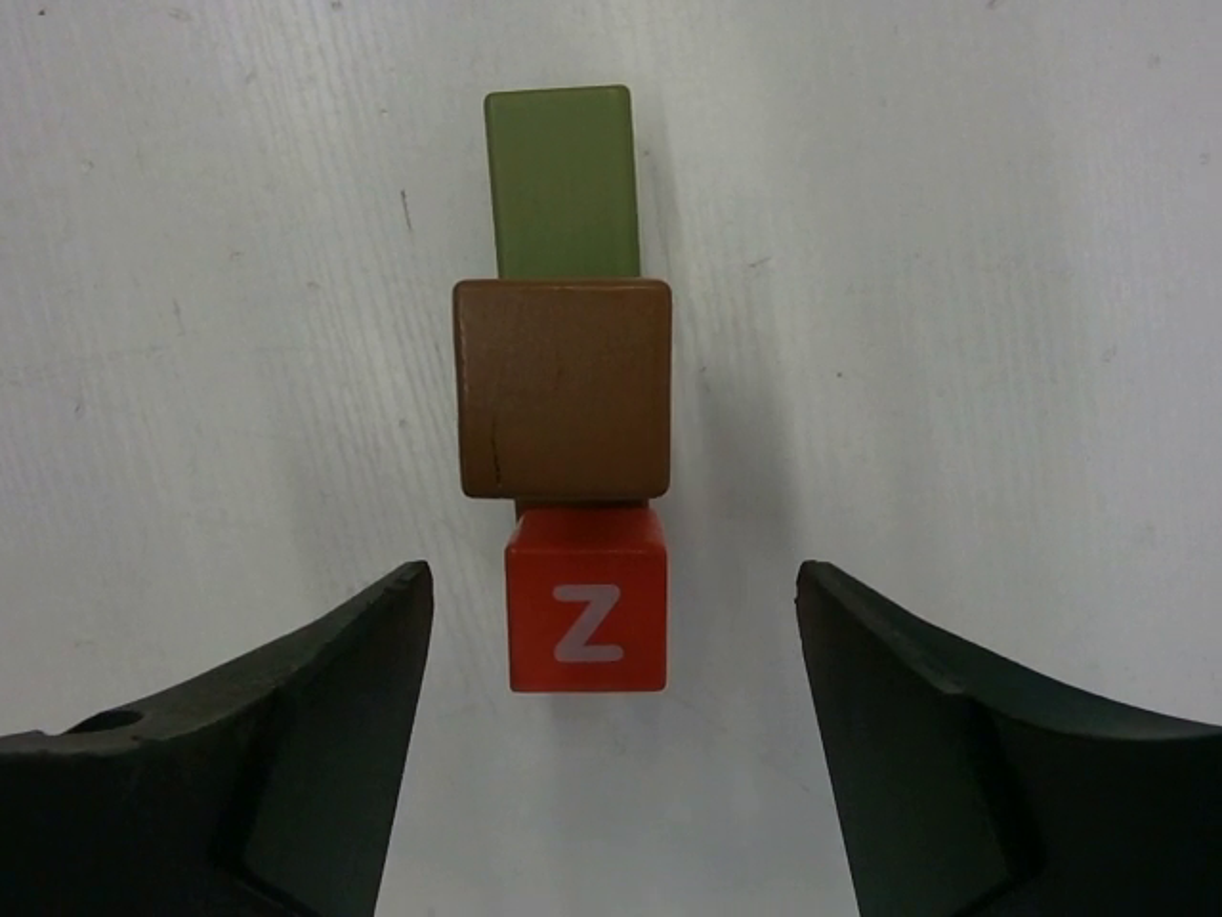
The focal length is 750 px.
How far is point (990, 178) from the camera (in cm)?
17.6
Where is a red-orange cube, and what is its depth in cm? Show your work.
Pixel: (583, 564)
Edge pixels: (508, 598), (665, 598)
Size in the image = 665 - 508 = 157 px
Physical size ≈ 2.8 cm
Depth = focal length × physical size / size in the image = 750 × 2.8 / 157 = 13.4 cm
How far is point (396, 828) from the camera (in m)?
0.21
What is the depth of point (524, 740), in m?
0.20
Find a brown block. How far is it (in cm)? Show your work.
Pixel: (562, 362)
Edge pixels: (563, 281), (563, 501)
Size in the image = 501 - 281 = 220 px
Physical size ≈ 2.9 cm
Depth = focal length × physical size / size in the image = 750 × 2.9 / 220 = 9.9 cm
